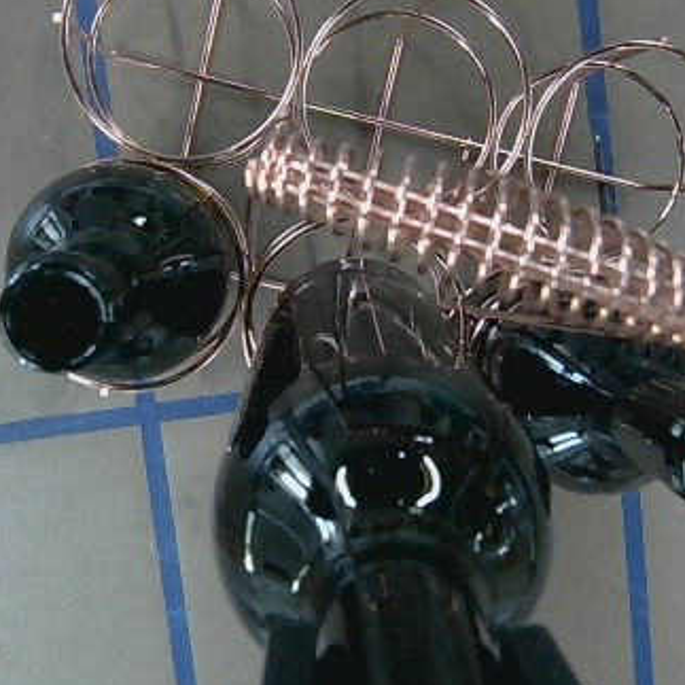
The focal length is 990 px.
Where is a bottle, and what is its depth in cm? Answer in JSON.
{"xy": [124, 264], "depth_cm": 24.7}
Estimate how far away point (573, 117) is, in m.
0.478
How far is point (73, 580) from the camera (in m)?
0.491
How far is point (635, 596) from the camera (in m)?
0.513
